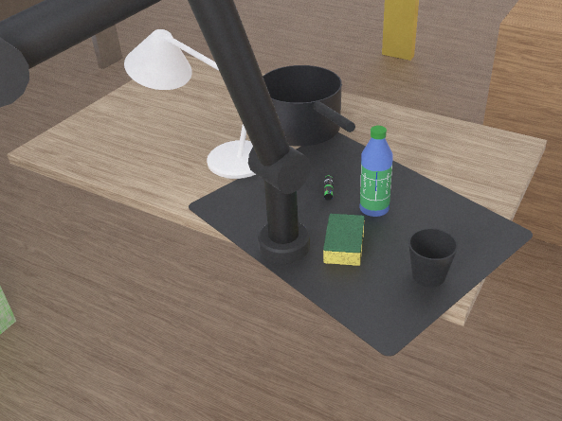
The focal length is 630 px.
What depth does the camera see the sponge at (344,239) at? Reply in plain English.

From the look of it, the sponge at (344,239) is 1.15 m from the camera.

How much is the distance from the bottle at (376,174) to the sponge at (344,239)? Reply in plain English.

From the bottle at (376,174) to the sponge at (344,239) it is 0.15 m.

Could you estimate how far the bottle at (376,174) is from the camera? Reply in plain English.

In camera coordinates, the bottle at (376,174) has a depth of 1.20 m.

